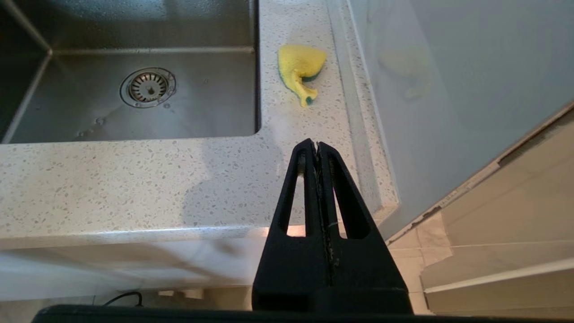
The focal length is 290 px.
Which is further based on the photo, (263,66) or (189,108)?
(189,108)

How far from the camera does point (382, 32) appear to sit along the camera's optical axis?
0.917ft

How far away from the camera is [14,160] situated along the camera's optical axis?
0.967 feet

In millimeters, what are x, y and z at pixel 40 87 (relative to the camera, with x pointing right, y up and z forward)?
(-532, 159, 621)

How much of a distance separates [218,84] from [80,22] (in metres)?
0.31

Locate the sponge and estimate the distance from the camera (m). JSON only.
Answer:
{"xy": [300, 67], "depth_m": 0.351}

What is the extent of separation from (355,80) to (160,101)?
461 millimetres

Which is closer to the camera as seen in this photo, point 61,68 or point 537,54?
point 537,54

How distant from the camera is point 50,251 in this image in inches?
12.44

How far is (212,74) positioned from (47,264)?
463 mm

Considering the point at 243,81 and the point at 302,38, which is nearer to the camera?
the point at 302,38

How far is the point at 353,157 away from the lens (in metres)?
0.32

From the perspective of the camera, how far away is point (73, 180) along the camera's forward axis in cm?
29.0

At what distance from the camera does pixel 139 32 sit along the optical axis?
0.64m

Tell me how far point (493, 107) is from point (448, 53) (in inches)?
2.09

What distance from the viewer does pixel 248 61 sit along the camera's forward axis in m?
0.69

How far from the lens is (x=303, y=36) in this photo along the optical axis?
409 mm

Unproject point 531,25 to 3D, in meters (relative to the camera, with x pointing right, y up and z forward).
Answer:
(0.103, 0.058, 0.122)
